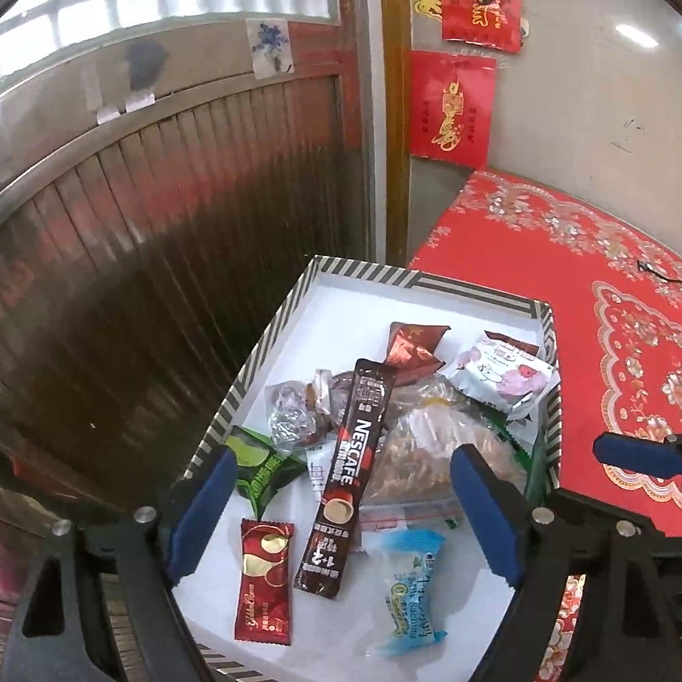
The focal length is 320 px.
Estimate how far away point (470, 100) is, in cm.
43.4
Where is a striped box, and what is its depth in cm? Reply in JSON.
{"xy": [267, 337], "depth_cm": 23.7}
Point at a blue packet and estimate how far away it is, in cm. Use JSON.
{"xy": [408, 587], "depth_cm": 13.7}
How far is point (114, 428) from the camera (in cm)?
27.0
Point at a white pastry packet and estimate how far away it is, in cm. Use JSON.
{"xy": [502, 375], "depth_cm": 17.8}
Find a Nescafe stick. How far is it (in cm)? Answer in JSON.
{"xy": [344, 478], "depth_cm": 17.1}
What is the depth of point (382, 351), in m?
0.260
